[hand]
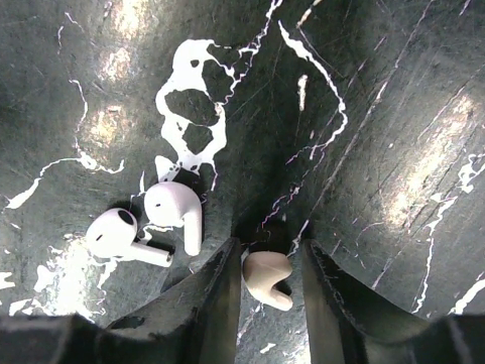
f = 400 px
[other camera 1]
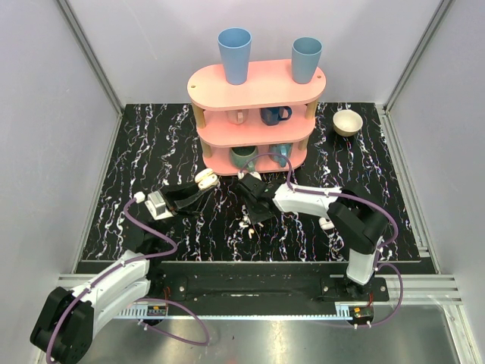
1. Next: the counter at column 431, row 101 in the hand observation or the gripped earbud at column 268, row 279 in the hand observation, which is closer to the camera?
the counter
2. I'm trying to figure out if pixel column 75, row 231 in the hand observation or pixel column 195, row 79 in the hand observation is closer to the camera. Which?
pixel column 195, row 79 in the hand observation
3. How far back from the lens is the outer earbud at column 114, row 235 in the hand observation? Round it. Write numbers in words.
six inches
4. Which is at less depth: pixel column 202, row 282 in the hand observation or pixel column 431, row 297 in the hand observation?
pixel column 202, row 282 in the hand observation
